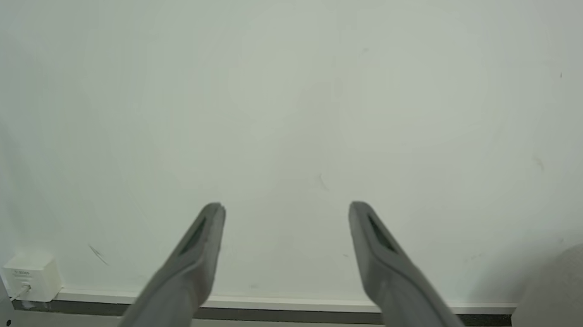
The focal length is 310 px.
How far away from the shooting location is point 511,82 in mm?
556

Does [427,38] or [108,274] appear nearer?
[427,38]

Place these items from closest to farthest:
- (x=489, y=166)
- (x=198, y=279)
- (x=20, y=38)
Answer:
(x=198, y=279) → (x=20, y=38) → (x=489, y=166)

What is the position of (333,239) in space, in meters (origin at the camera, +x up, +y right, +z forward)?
(-0.162, 0.089, 0.650)

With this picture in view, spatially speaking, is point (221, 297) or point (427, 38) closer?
point (427, 38)

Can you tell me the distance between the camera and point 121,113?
54.1cm

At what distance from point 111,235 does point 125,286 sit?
0.137 meters

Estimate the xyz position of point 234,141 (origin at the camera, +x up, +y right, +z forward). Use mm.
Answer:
(41, -105, 568)

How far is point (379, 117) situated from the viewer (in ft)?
1.859

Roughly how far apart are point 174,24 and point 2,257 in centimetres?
63.7

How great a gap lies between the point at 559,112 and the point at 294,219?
53.4 centimetres

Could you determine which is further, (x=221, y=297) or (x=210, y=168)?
(x=221, y=297)

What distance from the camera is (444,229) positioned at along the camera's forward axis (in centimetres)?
65.3

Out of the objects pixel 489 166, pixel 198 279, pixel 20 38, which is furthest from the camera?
pixel 489 166

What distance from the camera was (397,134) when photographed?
579mm

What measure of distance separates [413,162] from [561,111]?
282mm

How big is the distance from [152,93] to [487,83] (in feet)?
1.914

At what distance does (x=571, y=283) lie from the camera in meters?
0.508

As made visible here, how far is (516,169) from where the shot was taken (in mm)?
613

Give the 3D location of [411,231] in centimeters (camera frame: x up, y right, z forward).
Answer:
(-14.5, 25.3, 65.1)

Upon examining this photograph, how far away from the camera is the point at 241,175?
590 millimetres

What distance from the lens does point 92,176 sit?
575 mm

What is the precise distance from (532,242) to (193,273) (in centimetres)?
83.0
